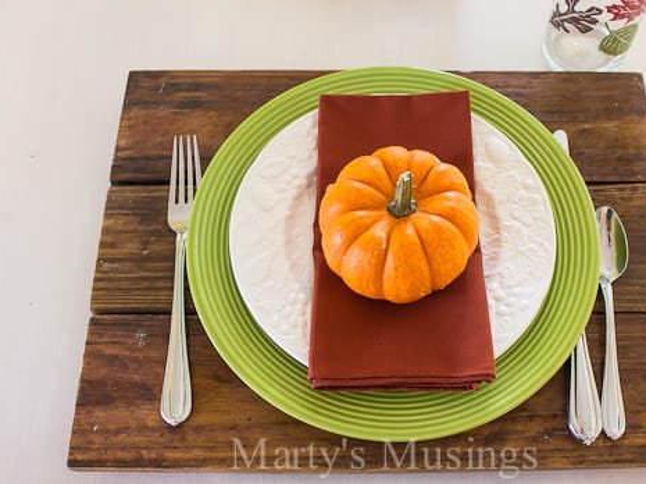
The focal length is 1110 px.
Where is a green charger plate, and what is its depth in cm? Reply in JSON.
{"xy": [393, 406], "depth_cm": 71.8}
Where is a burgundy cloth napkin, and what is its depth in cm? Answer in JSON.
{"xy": [384, 326], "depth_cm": 72.0}
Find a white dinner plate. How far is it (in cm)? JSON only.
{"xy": [293, 216], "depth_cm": 77.1}
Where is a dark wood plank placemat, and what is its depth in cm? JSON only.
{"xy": [296, 444], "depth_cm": 73.3}
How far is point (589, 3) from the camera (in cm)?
86.6
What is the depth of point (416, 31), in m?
0.967
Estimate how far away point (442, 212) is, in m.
0.720
